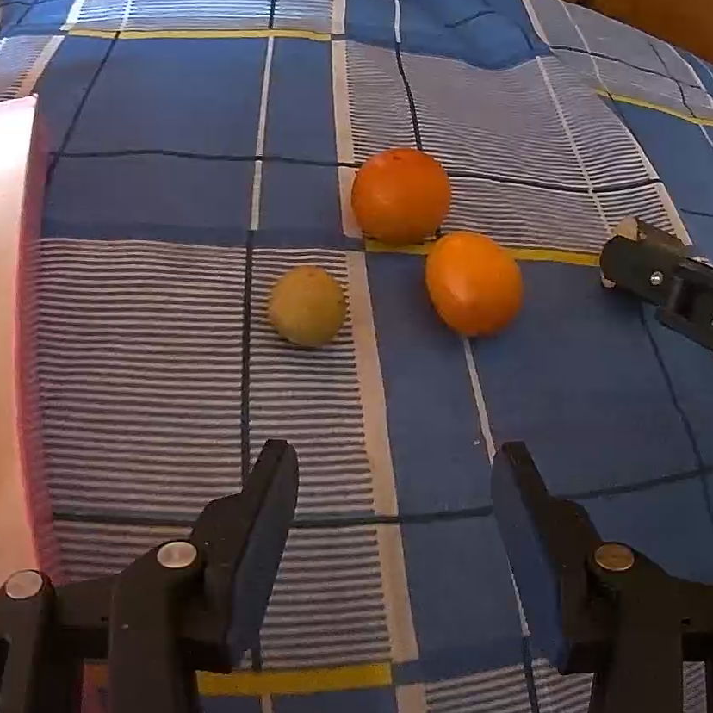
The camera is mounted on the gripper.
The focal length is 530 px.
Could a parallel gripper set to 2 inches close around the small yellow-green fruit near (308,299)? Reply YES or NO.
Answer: YES.
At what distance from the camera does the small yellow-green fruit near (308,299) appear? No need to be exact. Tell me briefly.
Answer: It's about 7 inches away.
